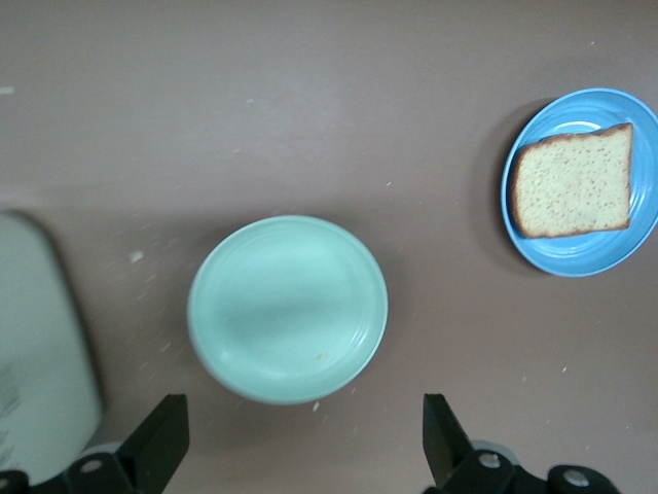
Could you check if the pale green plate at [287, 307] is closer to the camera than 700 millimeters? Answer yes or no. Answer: yes
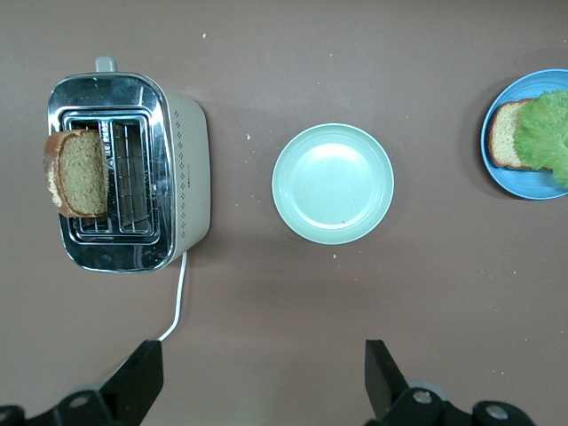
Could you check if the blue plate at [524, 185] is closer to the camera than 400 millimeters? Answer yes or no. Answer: no
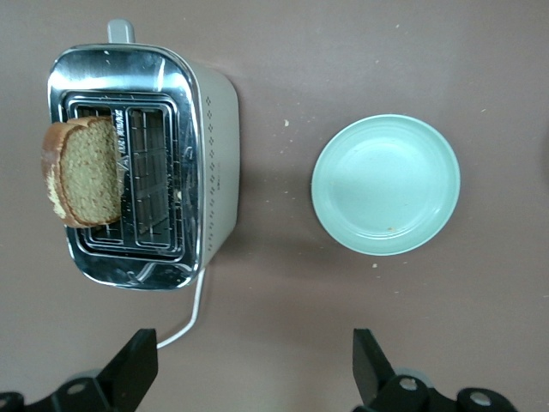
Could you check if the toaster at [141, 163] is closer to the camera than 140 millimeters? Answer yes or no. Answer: no
